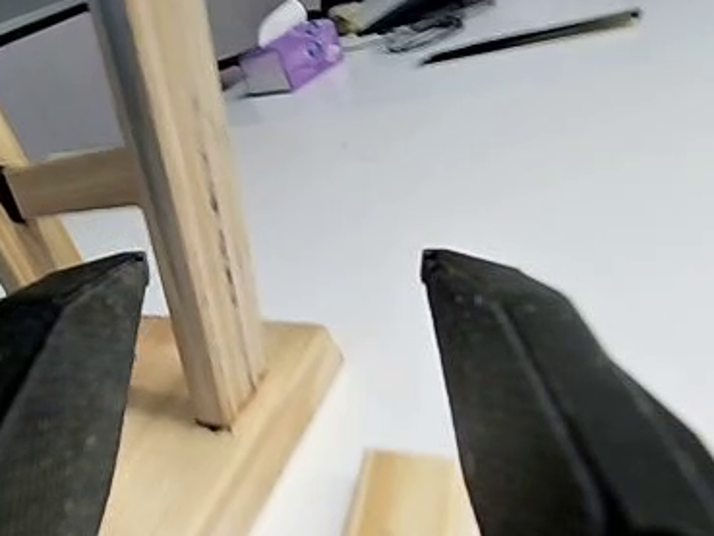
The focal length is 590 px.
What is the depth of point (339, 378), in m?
0.272
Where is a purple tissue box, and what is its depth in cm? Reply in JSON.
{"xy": [304, 53], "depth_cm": 78.0}
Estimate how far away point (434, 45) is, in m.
0.724
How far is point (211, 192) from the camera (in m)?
0.208
